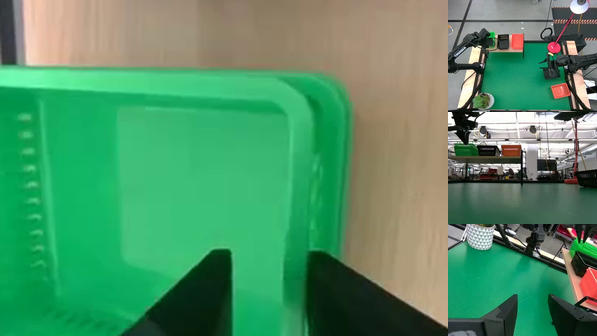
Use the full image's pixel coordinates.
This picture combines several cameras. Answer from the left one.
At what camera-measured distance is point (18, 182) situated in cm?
21.4

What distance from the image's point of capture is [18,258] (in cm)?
21.5

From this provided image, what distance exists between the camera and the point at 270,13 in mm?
188

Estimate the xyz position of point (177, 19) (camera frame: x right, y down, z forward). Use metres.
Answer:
(-0.018, -0.058, 0.206)

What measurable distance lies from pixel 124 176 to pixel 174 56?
0.052 metres

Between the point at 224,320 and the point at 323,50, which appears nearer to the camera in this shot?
the point at 224,320

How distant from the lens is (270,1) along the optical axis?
0.615ft

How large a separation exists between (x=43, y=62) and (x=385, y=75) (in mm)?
152

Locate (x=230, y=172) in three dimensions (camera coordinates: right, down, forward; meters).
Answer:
(0.002, 0.002, 0.182)

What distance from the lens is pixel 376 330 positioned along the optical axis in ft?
0.228

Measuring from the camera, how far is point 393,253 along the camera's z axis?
185 mm

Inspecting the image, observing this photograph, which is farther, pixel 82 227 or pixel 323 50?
pixel 82 227

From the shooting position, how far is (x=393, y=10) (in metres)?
0.170

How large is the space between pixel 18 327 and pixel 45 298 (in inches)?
0.70

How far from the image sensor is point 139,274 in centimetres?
20.9

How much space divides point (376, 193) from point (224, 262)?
0.102m

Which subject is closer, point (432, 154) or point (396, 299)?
point (396, 299)

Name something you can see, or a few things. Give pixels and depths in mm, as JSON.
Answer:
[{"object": "green basket", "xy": [94, 231], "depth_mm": 214}]
